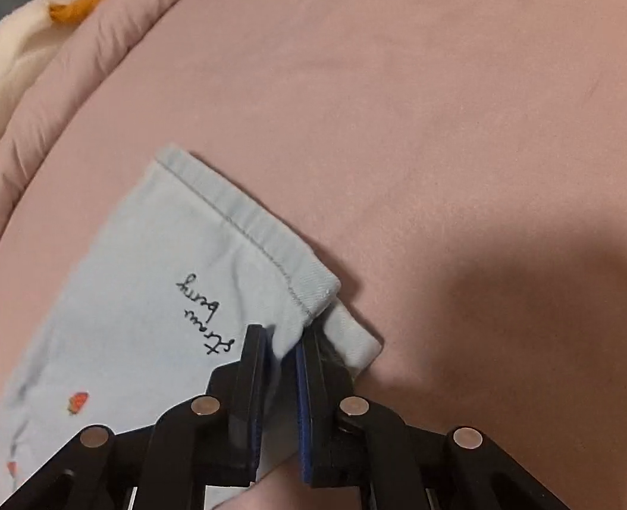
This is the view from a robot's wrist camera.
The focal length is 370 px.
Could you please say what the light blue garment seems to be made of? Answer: Light denim or cotton fabric
From where this photo was taken, how far away is the spot at column 91, row 90? Report lengths in m. Answer: About 0.363 meters.
What's the as-the-crow-flies distance from the spot at column 126, row 265 to the pants at pixel column 146, row 310? Report lengths in m. Answer: About 0.034 meters.
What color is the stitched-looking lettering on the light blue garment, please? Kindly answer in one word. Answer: Black
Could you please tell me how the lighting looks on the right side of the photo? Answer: It is dim there, with a soft, dark shadow falling across the pink fabric.
How far from the camera would you say the bed sheet at pixel column 407, row 71 is? Report lengths in m. Answer: About 0.136 meters.
what's the real distance the bed sheet at pixel column 407, row 71 to the spot at column 134, row 275
Report lengths in m. Answer: About 0.160 meters.
